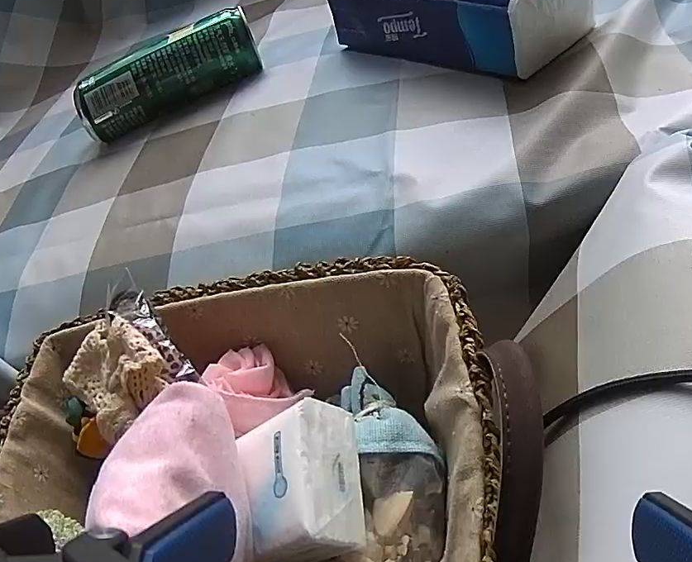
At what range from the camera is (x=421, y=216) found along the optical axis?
0.30 m

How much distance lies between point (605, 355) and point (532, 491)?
0.06 metres

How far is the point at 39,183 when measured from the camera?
460 millimetres

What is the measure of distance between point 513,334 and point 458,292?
6.0 cm

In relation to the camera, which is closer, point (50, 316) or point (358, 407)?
point (358, 407)

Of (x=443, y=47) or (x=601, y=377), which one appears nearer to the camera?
(x=601, y=377)

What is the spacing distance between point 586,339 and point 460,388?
52 mm

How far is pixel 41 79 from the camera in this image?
0.67m

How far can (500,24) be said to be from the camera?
12.92 inches

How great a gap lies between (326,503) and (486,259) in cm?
14.6

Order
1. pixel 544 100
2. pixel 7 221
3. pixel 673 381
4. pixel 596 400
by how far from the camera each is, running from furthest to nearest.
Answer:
1. pixel 7 221
2. pixel 544 100
3. pixel 596 400
4. pixel 673 381

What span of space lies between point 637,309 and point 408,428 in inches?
3.94

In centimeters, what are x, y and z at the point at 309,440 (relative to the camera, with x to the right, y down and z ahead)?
(-1.3, 5.5, 20.9)

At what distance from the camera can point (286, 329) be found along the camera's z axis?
291 mm

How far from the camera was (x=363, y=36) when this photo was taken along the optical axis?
42.4 cm

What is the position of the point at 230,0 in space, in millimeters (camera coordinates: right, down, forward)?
(-139, -319, 646)

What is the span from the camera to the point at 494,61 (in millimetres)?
353

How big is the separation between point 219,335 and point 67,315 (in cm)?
11.7

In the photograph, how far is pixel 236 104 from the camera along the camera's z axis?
432 millimetres

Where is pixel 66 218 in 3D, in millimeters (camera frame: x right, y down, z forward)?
(-198, -47, 404)

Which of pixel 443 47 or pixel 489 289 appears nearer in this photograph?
pixel 489 289

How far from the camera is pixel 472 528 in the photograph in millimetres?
187

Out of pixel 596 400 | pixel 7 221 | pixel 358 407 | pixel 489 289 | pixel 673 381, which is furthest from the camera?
pixel 7 221
